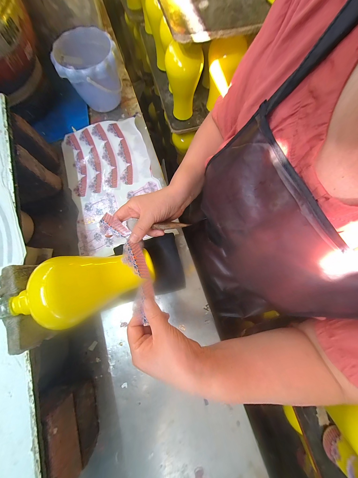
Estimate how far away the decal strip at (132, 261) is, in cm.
25.9
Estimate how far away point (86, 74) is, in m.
0.36
